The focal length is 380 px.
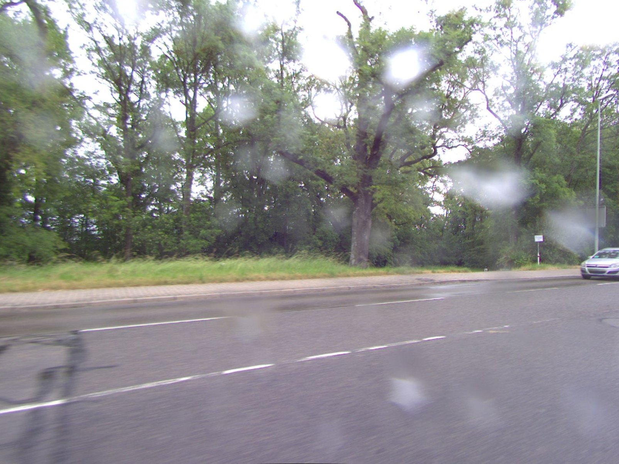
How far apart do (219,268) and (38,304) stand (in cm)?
779

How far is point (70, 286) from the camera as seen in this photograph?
35.3 feet

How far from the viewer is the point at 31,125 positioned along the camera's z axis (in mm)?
14462

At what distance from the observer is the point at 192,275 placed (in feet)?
41.8

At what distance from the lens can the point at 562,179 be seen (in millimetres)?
30323

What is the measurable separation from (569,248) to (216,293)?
27.5 m

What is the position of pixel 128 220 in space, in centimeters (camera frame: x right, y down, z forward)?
(-1302, -78, 2725)

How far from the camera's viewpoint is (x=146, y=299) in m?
9.63

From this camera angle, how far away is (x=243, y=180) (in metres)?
34.1

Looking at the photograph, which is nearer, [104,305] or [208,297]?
[104,305]

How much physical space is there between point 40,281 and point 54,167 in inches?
423

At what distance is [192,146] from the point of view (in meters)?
25.9

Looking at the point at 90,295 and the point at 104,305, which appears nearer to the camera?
the point at 104,305

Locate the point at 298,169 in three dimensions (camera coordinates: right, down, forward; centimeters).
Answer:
(-98, -514, 3248)

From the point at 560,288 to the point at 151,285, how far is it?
1311 cm

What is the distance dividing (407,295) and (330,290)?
7.98 ft

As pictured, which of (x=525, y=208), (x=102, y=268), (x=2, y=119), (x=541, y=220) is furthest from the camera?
(x=525, y=208)

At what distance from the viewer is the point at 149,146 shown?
138 ft

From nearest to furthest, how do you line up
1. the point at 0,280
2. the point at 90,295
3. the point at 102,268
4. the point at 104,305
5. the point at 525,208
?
the point at 104,305
the point at 90,295
the point at 0,280
the point at 102,268
the point at 525,208

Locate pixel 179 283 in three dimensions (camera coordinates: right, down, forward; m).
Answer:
(-4.14, 1.56, 12.05)

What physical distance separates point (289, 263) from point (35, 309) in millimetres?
10765

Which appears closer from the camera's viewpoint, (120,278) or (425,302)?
(425,302)

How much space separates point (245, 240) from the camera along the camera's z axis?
3345 centimetres
